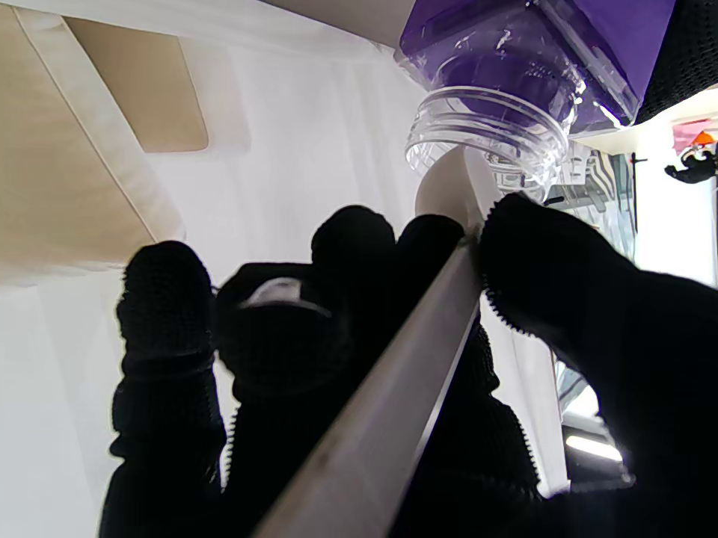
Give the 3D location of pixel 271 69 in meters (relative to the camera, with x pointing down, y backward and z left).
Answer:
(-0.229, -0.461, 0.100)

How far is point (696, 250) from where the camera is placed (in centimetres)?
279.7

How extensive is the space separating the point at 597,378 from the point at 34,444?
358mm

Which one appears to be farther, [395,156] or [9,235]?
[395,156]

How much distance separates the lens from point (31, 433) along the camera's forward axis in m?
0.279

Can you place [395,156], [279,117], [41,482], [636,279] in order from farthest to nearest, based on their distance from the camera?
[395,156], [279,117], [41,482], [636,279]

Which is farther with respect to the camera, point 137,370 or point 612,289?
point 137,370

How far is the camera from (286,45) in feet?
1.570

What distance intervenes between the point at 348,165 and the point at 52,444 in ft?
1.355

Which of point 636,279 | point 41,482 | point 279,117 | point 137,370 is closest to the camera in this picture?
point 636,279

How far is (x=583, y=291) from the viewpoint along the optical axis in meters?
0.068

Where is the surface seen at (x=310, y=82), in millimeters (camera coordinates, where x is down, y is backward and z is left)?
(-230, -501, 60)

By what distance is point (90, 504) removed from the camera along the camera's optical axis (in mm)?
300

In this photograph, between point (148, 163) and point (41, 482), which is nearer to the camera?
point (41, 482)

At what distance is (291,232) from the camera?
458 mm

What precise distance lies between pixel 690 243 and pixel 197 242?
11.186ft

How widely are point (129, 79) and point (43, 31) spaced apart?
66mm

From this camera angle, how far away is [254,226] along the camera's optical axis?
1.399ft

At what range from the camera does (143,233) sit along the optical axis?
0.346 m

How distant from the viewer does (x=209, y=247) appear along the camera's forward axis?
1.272 ft

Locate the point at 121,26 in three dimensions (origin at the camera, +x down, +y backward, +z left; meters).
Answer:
(-0.215, -0.352, 0.211)

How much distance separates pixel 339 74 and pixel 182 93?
0.749ft

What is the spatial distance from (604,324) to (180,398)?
0.094 metres
